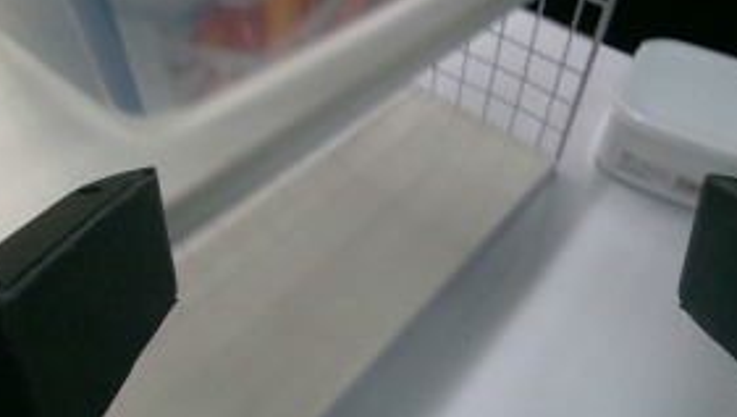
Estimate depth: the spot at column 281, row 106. 16.6cm.
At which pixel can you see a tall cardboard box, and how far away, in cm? Tall cardboard box not visible.
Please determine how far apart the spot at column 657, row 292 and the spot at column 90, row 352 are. 37.1cm.
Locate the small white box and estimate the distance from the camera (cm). column 696, row 116, 39.0cm
